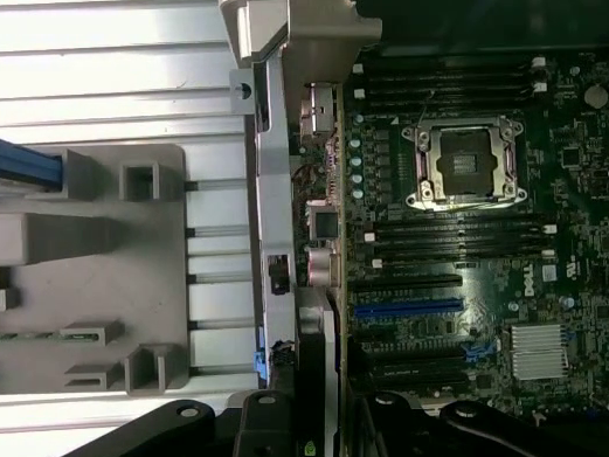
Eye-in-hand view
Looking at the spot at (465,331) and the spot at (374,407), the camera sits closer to the spot at (374,407).
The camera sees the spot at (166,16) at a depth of 397 mm.
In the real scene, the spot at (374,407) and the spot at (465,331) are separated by 311 mm, point to point.
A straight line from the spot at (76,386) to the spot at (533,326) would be 380 mm long.
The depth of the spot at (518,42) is 372 mm.
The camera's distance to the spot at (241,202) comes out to 401 mm.
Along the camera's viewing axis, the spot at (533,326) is 387 mm out.
